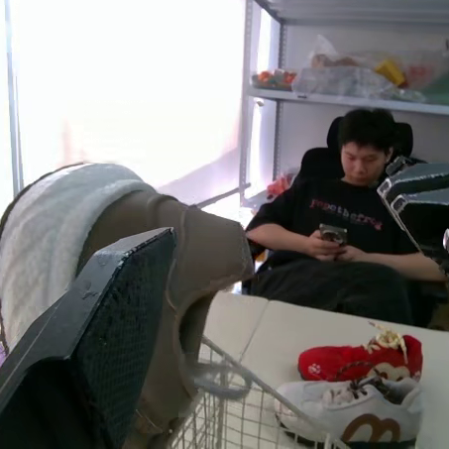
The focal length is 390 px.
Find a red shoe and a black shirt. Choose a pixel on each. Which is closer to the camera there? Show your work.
Red shoe: pixel (393, 357), depth ≈ 49.5 cm
Black shirt: pixel (311, 203), depth ≈ 129.7 cm
Depths: 49.5 < 129.7
Answer: red shoe
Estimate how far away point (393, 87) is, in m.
1.410
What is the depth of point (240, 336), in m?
0.593
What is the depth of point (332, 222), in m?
1.263
